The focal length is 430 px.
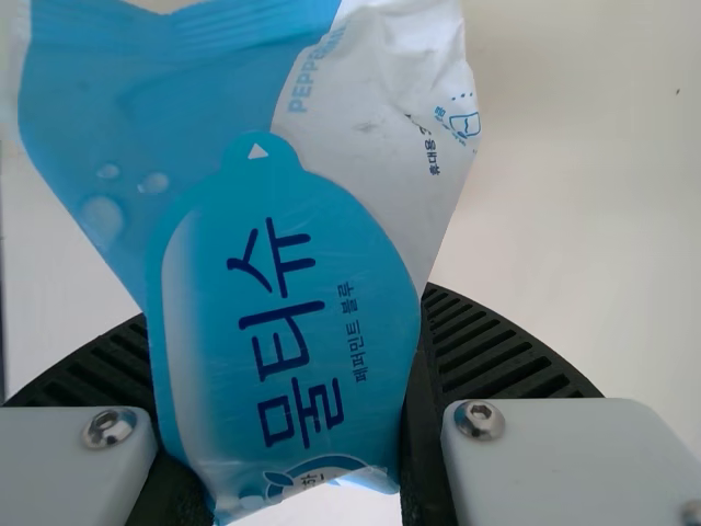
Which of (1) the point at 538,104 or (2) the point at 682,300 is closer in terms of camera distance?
(1) the point at 538,104

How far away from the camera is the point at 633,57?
0.577 ft

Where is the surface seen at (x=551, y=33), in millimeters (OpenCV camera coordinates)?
(80, -92, 170)

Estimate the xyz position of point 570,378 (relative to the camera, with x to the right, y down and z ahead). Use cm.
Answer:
(3.9, 2.1, 7.7)

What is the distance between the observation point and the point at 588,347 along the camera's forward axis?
191 millimetres

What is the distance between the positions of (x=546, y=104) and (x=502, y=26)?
0.116ft

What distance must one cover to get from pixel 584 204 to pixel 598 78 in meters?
0.05

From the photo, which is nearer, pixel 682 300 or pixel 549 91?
pixel 549 91

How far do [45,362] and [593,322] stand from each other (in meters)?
0.23

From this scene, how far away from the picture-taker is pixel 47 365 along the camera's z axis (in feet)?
0.54

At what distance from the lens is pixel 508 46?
0.17m

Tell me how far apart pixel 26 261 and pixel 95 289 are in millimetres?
26

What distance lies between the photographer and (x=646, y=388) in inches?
7.80

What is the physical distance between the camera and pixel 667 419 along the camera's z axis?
0.20 m

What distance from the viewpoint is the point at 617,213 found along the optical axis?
0.604 feet

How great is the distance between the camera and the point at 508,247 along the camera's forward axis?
18.0 centimetres

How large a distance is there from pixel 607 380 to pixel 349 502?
129 mm

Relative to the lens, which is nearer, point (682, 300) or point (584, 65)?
point (584, 65)

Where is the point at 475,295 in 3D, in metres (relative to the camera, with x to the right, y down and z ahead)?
(0.053, 0.014, 0.182)

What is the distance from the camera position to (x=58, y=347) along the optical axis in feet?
0.54

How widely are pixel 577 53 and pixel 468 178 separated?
6.8cm
